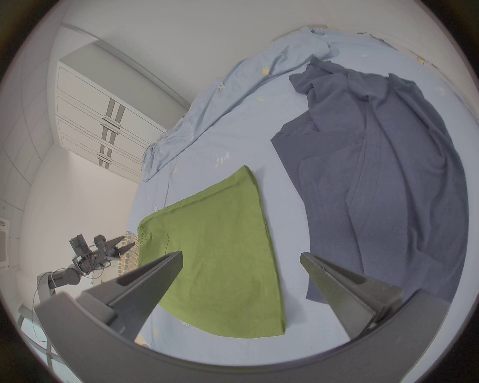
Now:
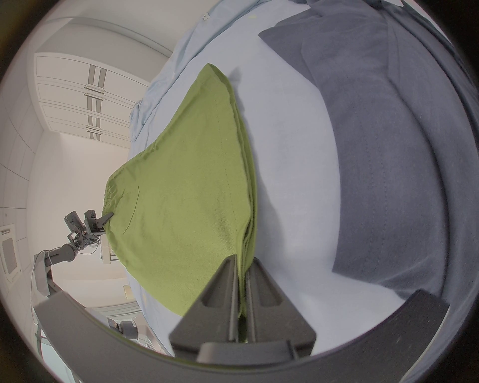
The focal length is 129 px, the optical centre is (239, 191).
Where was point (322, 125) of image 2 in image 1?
[302, 230]
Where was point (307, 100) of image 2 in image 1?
[296, 213]
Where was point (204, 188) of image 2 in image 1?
[237, 256]
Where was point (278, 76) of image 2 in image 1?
[281, 189]
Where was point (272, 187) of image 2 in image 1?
[276, 260]
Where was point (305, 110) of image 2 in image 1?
[295, 220]
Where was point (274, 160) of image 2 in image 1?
[277, 246]
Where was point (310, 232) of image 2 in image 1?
[294, 281]
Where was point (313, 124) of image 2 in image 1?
[298, 229]
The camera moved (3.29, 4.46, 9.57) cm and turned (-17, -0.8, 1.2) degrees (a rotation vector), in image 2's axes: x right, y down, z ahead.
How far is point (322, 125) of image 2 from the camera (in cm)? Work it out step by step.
Same point in image 1: (302, 230)
Lens distortion: too large to triangulate
Depth by eye ≈ 6.8 cm
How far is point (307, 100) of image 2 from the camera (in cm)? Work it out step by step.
Same point in image 1: (296, 213)
Lens distortion: too large to triangulate
Depth by eye ≈ 7.5 cm
